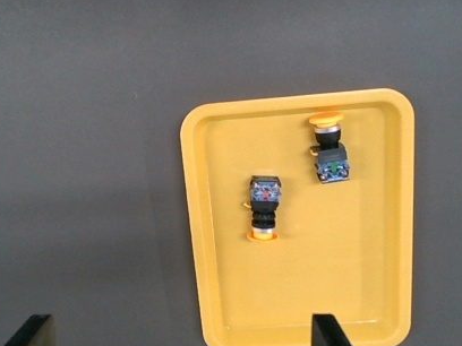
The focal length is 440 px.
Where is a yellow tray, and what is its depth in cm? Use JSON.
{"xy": [338, 259], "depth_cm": 56.5}
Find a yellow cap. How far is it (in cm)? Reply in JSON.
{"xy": [325, 120], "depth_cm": 49.4}
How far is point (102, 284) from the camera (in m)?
0.598
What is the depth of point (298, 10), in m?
0.496
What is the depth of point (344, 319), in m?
0.585
